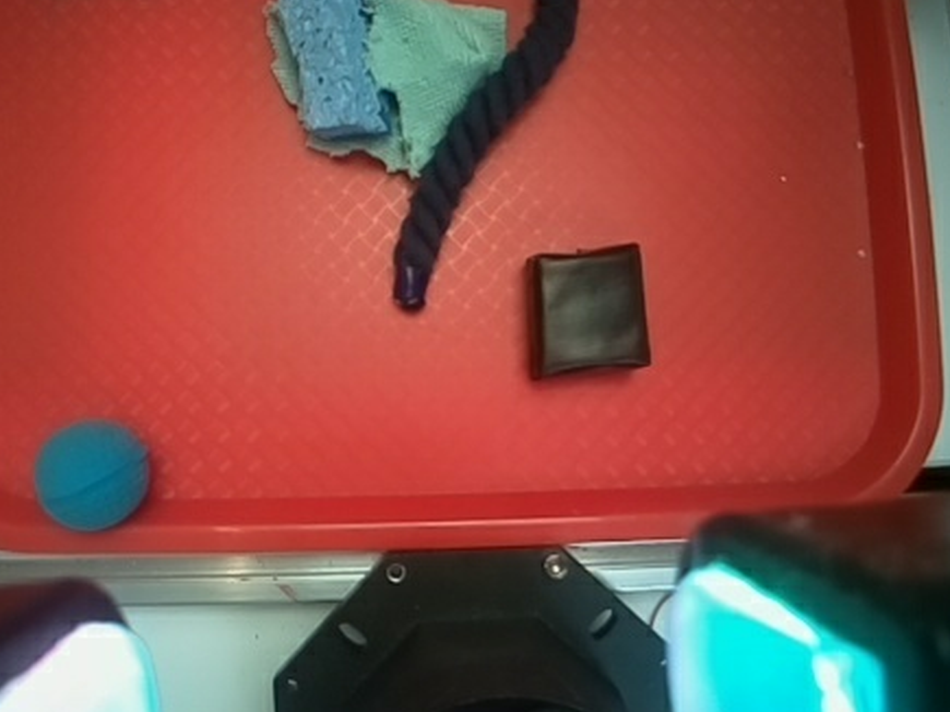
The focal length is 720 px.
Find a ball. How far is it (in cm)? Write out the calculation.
Position in the image: (95, 472)
Edge pixels: (36, 476), (149, 476)
Apparent size = 149 − 36 = 113 px
True size ≈ 3.7 cm
Distance from the camera = focal length × true size / apparent size = 720 × 3.7 / 113 = 23.6 cm
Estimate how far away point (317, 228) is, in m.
0.281
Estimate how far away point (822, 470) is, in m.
0.278
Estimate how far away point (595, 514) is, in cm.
26.6
